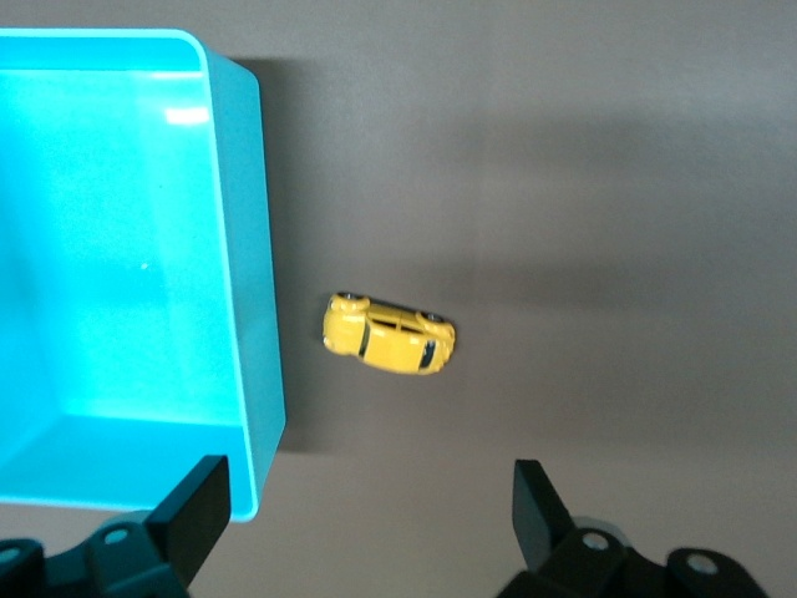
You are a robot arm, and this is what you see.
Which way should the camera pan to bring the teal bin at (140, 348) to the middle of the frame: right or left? left
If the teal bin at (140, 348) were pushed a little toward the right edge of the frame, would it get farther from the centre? no
